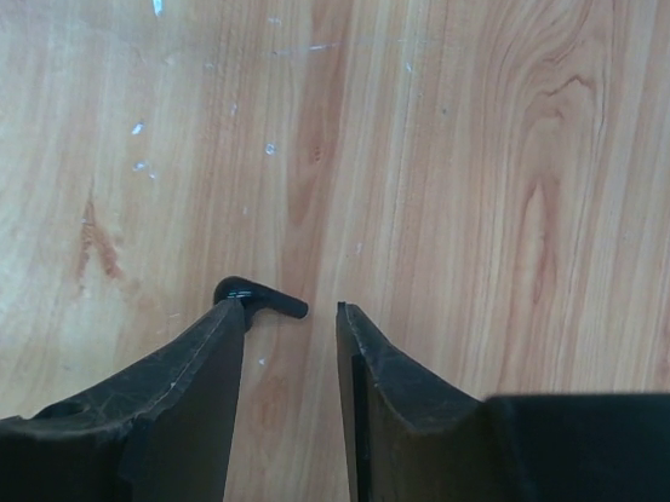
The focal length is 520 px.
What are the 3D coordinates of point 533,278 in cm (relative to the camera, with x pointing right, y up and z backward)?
(7.8, -1.1, -20.7)

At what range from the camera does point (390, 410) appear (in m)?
0.07

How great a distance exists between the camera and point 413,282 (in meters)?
0.19

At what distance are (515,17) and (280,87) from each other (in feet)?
0.31

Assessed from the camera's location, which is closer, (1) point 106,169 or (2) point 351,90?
(1) point 106,169

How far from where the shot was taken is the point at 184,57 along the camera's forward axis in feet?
0.50

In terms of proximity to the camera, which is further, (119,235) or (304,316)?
(304,316)

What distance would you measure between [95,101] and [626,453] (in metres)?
0.15

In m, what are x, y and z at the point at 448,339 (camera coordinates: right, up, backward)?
(0.042, -0.033, -0.196)

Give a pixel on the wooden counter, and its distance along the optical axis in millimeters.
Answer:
(527, 149), 200 millimeters

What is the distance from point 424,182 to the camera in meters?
0.19

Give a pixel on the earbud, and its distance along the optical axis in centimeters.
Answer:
[258,298], 16.7 centimeters

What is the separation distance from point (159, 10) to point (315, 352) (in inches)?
4.64

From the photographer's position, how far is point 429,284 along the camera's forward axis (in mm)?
191

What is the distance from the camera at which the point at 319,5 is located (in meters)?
0.17

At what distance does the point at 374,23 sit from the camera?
174 mm

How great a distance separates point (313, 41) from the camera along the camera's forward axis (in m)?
0.17

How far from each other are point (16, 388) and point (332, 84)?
0.13m

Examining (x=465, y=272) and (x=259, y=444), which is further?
(x=465, y=272)
